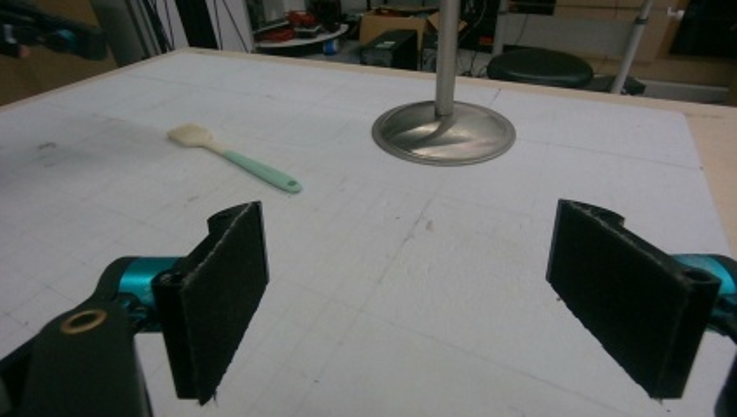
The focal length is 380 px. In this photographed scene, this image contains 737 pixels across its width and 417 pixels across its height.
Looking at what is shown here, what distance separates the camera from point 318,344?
204 mm

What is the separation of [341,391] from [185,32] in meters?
1.626

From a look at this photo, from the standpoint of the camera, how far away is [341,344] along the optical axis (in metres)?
0.203

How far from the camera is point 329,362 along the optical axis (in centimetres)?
19.5

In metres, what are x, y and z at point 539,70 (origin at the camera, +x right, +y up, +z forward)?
(0.518, 0.416, 1.137)

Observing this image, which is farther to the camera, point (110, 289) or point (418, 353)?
point (418, 353)

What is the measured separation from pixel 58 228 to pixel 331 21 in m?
3.276

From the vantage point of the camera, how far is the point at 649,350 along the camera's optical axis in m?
0.068

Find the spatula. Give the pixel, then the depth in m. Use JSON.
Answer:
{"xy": [235, 157], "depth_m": 0.372}

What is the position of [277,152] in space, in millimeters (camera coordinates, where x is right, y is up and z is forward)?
(-92, 56, 381)

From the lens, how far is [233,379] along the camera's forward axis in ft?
0.624

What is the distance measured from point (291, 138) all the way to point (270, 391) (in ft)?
0.905

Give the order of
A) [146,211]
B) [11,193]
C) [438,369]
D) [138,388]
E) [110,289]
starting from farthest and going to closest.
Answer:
1. [11,193]
2. [146,211]
3. [438,369]
4. [110,289]
5. [138,388]

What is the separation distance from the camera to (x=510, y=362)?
19.1cm

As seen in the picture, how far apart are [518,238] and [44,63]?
2.075 metres

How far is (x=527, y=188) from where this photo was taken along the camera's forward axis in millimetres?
309

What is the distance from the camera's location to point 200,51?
73.3cm

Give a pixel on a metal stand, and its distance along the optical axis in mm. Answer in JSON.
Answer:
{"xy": [444, 131], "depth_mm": 380}

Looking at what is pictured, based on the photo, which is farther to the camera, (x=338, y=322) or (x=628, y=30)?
(x=628, y=30)
